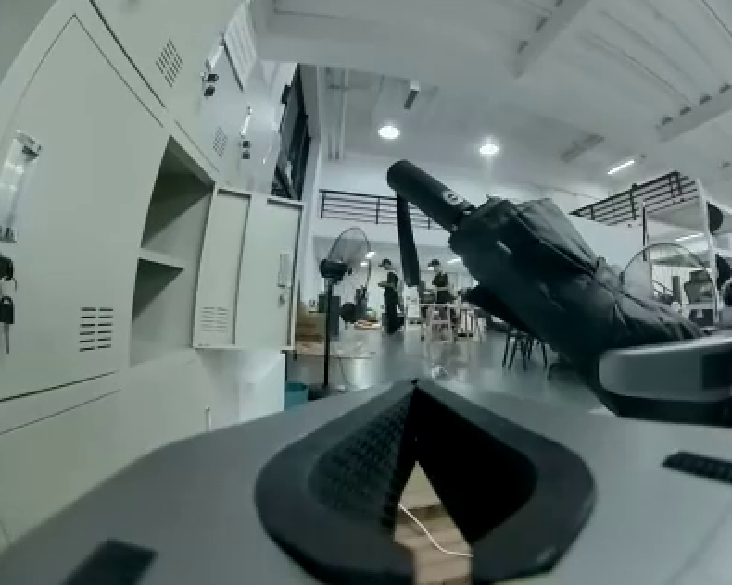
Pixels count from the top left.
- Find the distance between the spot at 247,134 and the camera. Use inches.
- 31.3 inches
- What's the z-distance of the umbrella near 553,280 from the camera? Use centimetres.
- 15.1 centimetres
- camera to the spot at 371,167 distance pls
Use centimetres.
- 600.3 centimetres
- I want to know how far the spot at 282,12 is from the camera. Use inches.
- 52.1 inches
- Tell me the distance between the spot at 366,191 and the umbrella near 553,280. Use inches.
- 247.8 inches
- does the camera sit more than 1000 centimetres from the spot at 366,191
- no
